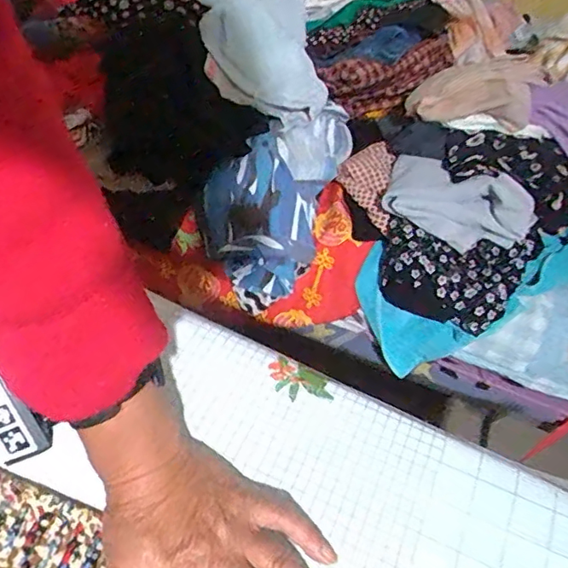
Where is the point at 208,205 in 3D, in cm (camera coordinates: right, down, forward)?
(-9.8, -10.2, 70.7)

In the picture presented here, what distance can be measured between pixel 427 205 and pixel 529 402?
0.300m

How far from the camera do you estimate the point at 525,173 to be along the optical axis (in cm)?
65.3

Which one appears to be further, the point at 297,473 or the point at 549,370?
the point at 549,370

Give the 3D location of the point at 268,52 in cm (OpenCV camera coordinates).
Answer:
(-2.3, -33.7, 79.8)

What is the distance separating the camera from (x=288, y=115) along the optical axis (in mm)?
766

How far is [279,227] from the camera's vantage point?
2.170 feet

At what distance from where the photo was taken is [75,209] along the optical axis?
26.4 centimetres

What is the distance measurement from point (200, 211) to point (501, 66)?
515 mm

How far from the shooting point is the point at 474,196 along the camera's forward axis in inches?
25.11

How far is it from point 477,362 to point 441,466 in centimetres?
32.8

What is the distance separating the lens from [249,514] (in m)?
0.345

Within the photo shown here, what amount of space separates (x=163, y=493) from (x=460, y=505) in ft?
0.666

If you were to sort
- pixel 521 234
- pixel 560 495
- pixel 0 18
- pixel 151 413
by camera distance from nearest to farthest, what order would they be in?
pixel 0 18
pixel 151 413
pixel 560 495
pixel 521 234

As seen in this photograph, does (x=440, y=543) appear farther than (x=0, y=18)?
Yes

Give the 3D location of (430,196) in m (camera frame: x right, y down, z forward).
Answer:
(0.175, -0.105, 0.655)

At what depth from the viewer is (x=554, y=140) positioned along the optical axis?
2.217 feet

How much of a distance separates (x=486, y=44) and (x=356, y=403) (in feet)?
2.799

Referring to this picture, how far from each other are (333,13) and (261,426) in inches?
29.40

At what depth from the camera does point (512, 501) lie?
0.385m

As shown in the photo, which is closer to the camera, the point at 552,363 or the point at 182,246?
the point at 552,363

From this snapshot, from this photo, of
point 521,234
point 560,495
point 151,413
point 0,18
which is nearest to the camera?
point 0,18

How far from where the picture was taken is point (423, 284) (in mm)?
642
